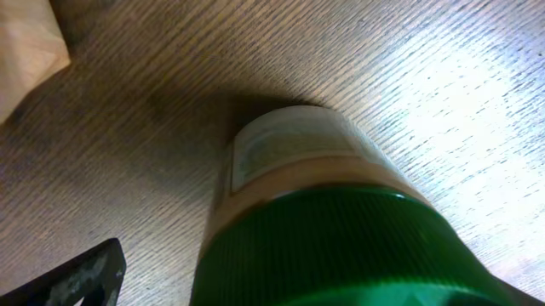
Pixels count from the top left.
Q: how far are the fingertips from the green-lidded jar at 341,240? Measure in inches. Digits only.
2.2
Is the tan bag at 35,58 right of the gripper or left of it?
left
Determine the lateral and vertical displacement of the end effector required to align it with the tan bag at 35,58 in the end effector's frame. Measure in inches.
left 3.0 and up 2.4
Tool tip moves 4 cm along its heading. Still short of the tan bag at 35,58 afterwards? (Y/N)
N
